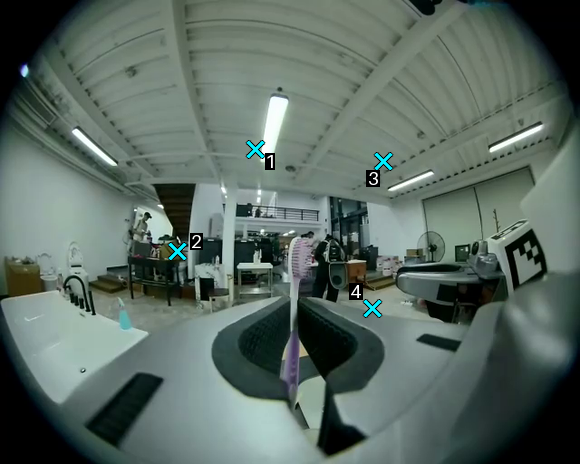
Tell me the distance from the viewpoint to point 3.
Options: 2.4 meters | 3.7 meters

2.4 meters

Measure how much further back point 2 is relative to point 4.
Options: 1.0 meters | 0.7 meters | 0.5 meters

0.5 meters

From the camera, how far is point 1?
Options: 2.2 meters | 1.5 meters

2.2 meters

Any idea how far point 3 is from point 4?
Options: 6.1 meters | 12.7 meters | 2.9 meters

2.9 meters

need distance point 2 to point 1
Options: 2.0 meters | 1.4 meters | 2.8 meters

2.8 meters

